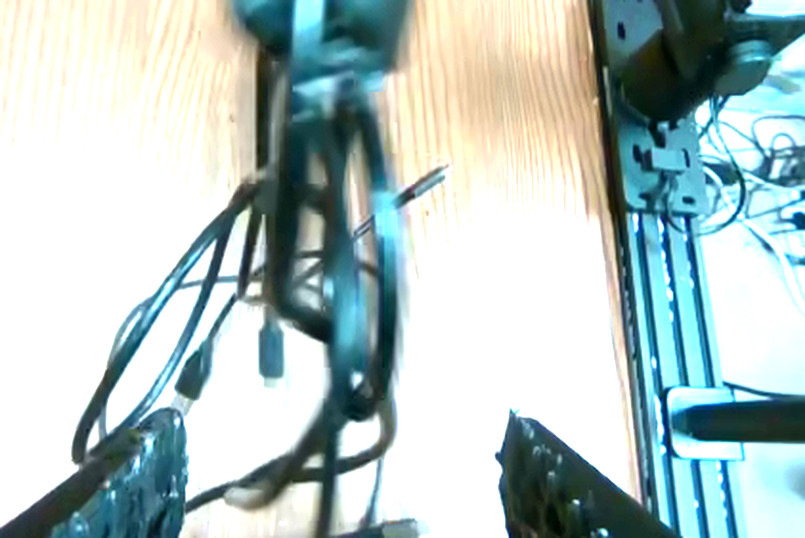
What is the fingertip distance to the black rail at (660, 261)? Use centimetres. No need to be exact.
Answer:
42
